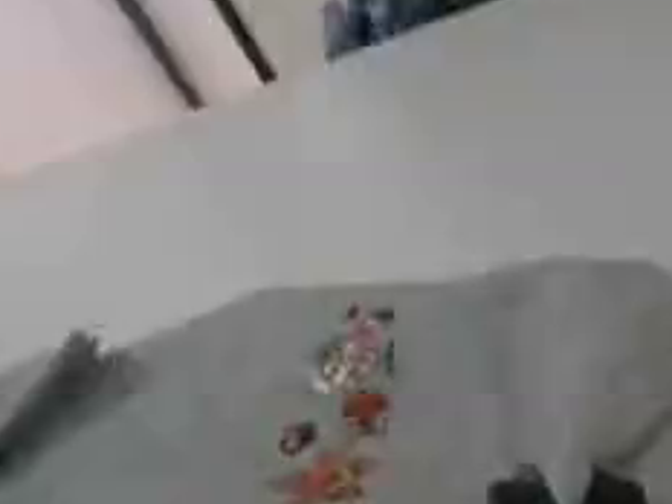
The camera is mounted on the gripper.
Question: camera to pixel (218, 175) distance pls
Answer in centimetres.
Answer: 54.4 centimetres

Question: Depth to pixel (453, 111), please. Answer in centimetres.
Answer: 45.9 centimetres

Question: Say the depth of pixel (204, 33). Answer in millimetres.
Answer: 2253 millimetres

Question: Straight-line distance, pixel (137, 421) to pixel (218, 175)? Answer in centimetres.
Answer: 19.8 centimetres

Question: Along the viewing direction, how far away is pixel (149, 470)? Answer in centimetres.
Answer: 34.7 centimetres

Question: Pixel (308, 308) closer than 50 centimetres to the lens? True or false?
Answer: True

